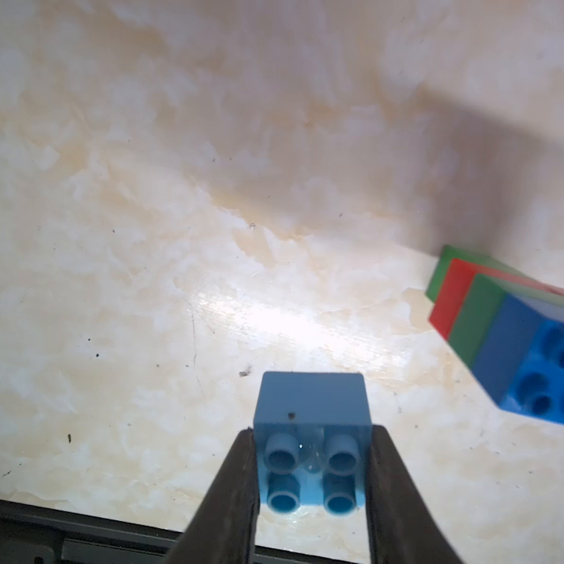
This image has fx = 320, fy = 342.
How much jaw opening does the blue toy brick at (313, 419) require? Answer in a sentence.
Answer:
The blue toy brick at (313, 419) has a width of 31 millimeters.
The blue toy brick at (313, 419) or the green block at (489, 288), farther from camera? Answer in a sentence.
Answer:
For the blue toy brick at (313, 419) versus the green block at (489, 288), the deeper object is the green block.
